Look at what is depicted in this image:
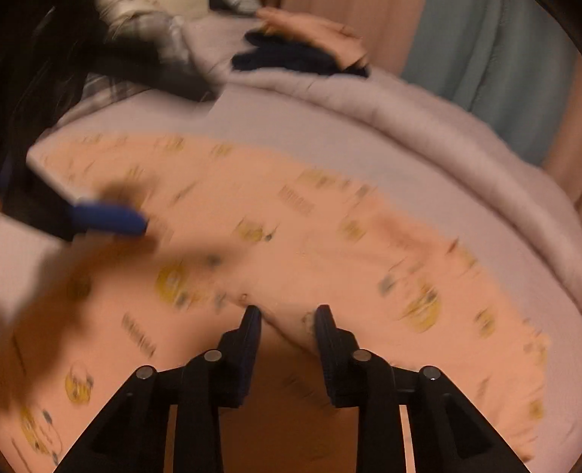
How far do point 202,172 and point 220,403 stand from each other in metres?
0.202

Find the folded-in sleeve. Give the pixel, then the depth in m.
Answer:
(293, 327), 0.125 m

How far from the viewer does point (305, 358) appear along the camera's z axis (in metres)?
0.114

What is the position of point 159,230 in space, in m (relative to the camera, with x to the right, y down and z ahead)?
(-0.100, -0.006, 0.157)

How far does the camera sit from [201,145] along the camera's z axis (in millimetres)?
253

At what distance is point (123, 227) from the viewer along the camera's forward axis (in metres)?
0.122

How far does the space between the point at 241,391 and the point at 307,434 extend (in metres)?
0.056

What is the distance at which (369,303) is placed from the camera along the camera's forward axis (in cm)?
14.1

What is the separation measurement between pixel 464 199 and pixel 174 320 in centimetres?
39.6

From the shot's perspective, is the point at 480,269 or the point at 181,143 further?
the point at 181,143

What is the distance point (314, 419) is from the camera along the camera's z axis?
90 mm

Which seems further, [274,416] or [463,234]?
[463,234]

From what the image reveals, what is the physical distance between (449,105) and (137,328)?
44.42 inches

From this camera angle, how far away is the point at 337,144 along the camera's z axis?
0.316m

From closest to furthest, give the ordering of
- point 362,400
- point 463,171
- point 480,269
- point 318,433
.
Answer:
point 362,400 → point 318,433 → point 480,269 → point 463,171

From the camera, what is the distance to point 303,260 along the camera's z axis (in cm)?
15.8

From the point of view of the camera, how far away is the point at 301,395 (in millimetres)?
99

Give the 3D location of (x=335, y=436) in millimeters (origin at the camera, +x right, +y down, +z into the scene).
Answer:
(22, 99, 84)
